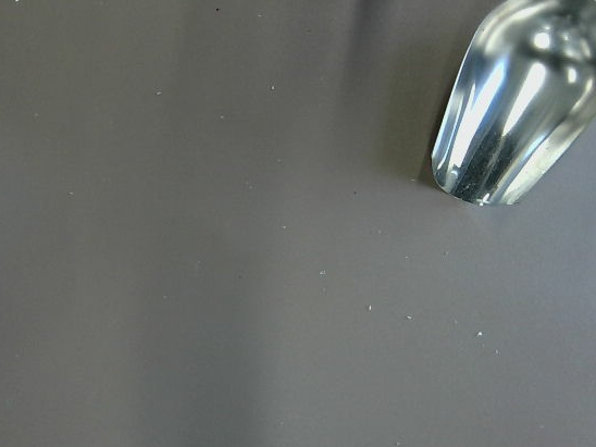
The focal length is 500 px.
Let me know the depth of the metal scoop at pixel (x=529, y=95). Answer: 34.8 cm.
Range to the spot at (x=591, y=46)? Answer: That's 33.3 cm.
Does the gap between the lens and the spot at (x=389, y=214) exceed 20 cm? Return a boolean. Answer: True
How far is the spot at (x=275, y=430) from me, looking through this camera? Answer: Close to 37.5 cm.
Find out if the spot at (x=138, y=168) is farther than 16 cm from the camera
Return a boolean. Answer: True
